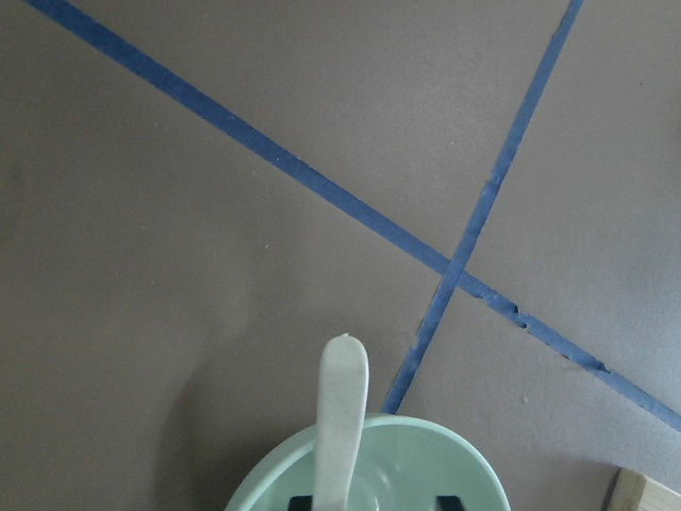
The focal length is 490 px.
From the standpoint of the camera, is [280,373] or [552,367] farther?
[552,367]

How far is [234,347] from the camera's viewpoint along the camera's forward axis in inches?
8.92

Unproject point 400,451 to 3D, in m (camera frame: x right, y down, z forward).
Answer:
(0.027, 0.087, 0.223)

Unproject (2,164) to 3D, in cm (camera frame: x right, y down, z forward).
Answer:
(-13.3, -3.7, 19.3)

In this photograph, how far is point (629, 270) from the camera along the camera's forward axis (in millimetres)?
326

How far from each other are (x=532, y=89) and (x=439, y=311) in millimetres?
145

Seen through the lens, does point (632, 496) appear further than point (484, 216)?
Yes

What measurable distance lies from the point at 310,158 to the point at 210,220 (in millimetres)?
57

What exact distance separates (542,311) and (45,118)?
27.4 centimetres

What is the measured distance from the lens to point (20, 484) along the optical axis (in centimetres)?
19.5

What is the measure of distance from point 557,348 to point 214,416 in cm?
20.5

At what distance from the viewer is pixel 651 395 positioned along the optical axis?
1.095 ft

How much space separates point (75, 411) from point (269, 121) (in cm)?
15.1

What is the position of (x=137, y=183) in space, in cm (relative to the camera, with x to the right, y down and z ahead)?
(-8.7, -3.2, 21.2)

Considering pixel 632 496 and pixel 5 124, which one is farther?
pixel 632 496

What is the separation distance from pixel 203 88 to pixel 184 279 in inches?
3.38

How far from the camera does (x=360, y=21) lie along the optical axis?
0.827 ft

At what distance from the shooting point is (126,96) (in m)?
0.210

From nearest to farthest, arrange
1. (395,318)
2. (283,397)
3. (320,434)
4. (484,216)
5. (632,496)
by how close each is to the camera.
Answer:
(320,434)
(283,397)
(395,318)
(484,216)
(632,496)

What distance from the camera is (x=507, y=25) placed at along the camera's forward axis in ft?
0.945

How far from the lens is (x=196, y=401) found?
22.0cm

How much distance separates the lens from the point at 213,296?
0.223 metres

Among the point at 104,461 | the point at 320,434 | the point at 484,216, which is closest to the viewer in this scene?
the point at 320,434
